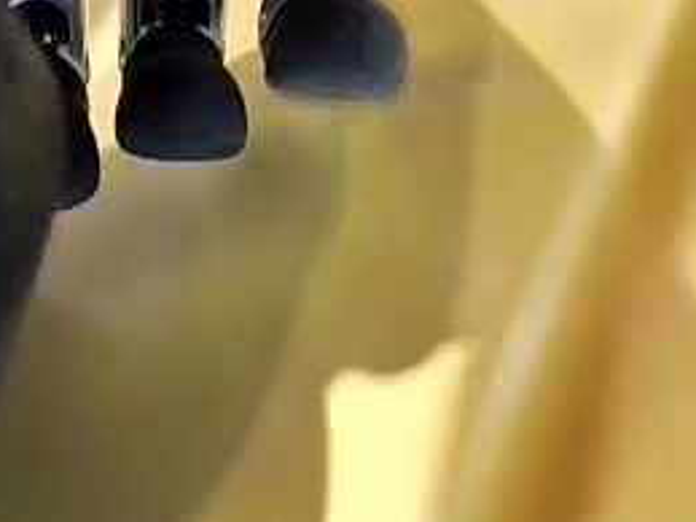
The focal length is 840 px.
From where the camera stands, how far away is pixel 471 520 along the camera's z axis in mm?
141

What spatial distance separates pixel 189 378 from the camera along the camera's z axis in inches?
6.51

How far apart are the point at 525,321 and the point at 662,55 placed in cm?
5.5

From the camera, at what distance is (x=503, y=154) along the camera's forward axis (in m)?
0.166

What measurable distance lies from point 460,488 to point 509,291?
1.29 inches

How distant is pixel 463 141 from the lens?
0.169 metres

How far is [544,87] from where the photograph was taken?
0.169 meters

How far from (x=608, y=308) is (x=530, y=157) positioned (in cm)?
3.0

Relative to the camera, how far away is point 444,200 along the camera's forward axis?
6.50 inches

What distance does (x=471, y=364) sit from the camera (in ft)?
0.495

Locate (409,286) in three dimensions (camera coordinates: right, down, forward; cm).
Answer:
(1.0, 0.4, 16.0)

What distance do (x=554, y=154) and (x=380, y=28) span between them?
4.9cm

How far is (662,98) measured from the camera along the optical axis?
163 millimetres

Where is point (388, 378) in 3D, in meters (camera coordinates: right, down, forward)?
(0.006, 0.019, 0.154)

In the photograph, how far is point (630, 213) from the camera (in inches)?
6.12

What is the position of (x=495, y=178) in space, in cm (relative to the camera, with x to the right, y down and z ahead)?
(2.5, -1.5, 16.4)
